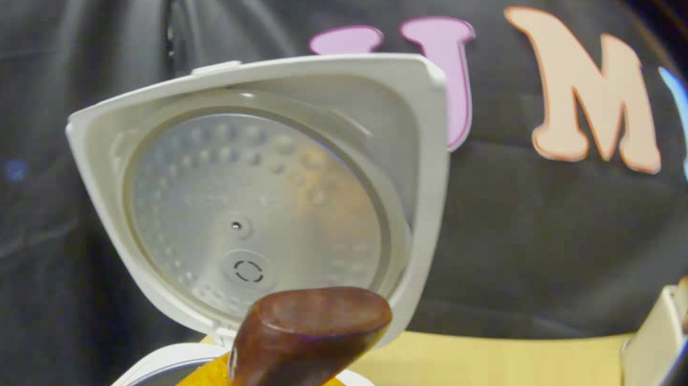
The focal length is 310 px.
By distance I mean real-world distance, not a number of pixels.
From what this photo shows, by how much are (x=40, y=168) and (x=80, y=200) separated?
132 mm

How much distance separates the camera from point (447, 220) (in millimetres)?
538

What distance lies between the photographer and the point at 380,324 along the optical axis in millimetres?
66

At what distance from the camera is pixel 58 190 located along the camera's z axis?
42.5cm

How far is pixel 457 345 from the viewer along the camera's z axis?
0.436 meters

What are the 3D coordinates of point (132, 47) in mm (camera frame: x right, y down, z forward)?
(-492, -454, 557)

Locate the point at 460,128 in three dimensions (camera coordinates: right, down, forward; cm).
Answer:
(20.5, -12.8, 49.2)

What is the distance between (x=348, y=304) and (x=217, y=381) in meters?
0.070

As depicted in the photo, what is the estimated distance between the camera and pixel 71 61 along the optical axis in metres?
0.425

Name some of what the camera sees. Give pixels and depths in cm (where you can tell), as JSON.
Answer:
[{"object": "lid", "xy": [261, 193]}, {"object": "spoon", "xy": [298, 350], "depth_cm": 5.8}]

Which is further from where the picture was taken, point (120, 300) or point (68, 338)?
point (120, 300)

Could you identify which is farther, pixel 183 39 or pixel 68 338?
pixel 183 39

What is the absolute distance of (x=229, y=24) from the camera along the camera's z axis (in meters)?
0.539

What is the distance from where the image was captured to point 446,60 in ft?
1.521

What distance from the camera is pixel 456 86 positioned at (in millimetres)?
474

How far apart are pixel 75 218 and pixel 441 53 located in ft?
2.679

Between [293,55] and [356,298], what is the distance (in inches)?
22.69

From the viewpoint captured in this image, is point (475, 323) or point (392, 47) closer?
point (392, 47)
